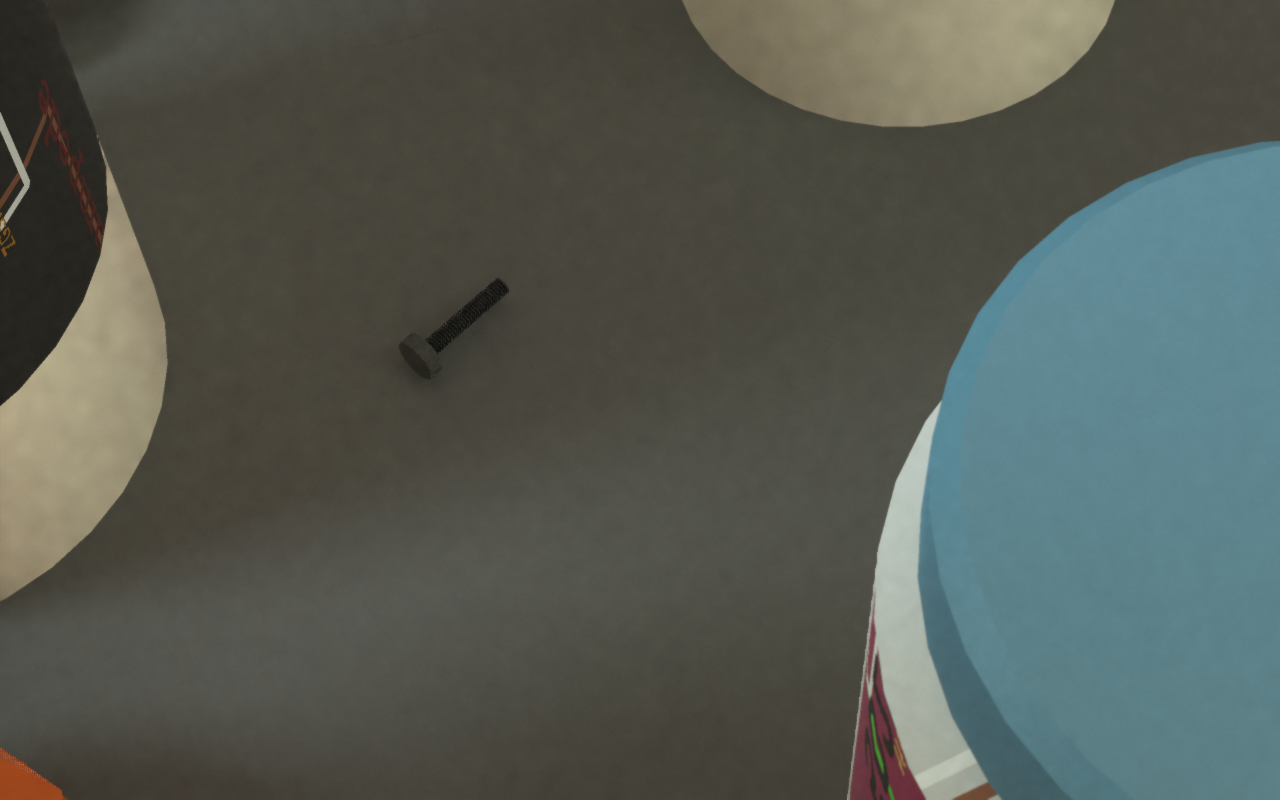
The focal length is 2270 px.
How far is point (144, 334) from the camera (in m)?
0.335
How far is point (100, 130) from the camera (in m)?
0.374
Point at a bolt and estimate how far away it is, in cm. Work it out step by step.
Pixel: (430, 347)
Edges: (409, 365), (505, 283)
Apparent size = √((505 - 409)² + (365 - 283)²) = 126 px
Real size ≈ 2.0 cm
Distance = focal length · real size / apparent size = 2270 · 2.0 / 126 = 36.0 cm
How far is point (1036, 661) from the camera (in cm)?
15.2
